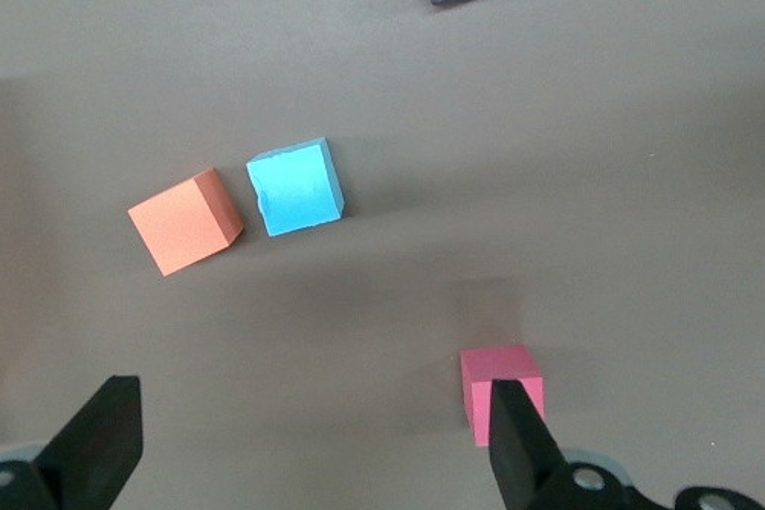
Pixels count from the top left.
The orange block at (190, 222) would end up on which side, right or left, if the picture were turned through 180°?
Right.
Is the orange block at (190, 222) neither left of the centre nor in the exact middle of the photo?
No.
